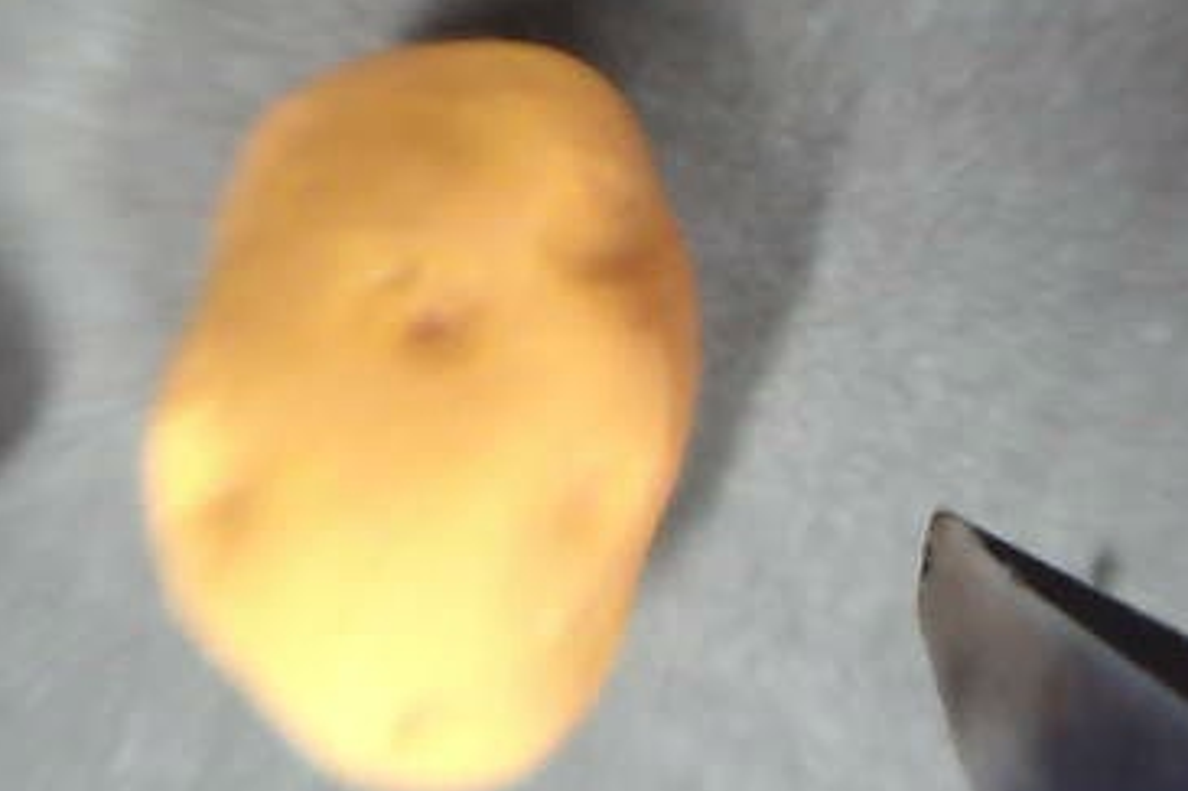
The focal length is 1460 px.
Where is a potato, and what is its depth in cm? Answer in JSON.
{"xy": [414, 447], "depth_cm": 15.3}
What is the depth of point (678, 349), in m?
0.162
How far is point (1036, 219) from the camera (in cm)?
19.6
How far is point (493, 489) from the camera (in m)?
0.153
